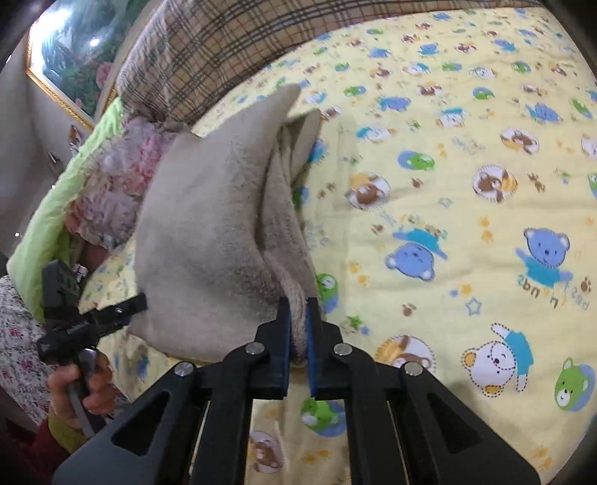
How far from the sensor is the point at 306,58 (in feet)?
0.989

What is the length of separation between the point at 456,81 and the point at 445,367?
264mm

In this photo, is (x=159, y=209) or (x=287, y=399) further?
(x=159, y=209)

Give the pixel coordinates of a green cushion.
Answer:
(48, 224)

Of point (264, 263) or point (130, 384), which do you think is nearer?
point (264, 263)

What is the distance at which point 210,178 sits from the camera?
6.40 inches

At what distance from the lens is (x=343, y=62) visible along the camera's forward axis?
0.827ft

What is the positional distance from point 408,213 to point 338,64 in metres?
0.278

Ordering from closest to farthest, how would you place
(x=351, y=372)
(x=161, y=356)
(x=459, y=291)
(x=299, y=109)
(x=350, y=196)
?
(x=351, y=372) → (x=459, y=291) → (x=350, y=196) → (x=161, y=356) → (x=299, y=109)

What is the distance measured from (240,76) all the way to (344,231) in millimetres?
503

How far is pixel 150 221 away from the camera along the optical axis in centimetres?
20.2

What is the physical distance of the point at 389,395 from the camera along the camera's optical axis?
61 millimetres

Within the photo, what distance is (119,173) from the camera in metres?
0.477

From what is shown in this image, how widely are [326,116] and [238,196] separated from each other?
0.161 meters

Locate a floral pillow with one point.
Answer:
(112, 186)

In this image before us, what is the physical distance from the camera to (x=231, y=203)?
13.8 centimetres

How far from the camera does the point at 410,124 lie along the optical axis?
0.165m

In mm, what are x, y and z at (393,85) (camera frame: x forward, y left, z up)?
(199, -113, 185)

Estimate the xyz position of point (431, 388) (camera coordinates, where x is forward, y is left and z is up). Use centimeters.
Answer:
(5.2, -4.3, -4.6)
